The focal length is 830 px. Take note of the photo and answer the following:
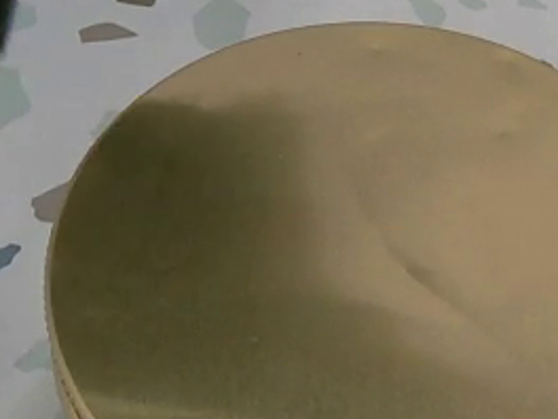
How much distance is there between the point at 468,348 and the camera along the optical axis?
90mm

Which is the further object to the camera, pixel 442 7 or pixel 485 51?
pixel 442 7

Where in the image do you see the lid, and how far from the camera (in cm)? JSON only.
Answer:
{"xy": [387, 303], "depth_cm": 9.4}

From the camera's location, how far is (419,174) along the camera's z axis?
0.346 ft

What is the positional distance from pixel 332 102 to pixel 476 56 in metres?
0.023

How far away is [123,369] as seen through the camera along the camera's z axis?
91 mm

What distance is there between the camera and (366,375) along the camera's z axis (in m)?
0.089

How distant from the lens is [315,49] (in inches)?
4.76

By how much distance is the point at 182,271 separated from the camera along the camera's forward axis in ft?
0.323

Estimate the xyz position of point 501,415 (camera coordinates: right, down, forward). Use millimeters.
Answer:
(24, 22, 85)

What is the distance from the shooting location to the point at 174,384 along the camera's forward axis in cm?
9.0

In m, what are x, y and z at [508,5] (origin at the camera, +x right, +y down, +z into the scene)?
(0.064, -0.057, 0.229)

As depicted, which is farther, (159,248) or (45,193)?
(45,193)

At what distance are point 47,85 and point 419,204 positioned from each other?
133 mm

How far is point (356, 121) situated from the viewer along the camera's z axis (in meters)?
0.112

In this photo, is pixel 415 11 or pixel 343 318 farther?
pixel 415 11

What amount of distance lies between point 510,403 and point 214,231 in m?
0.040
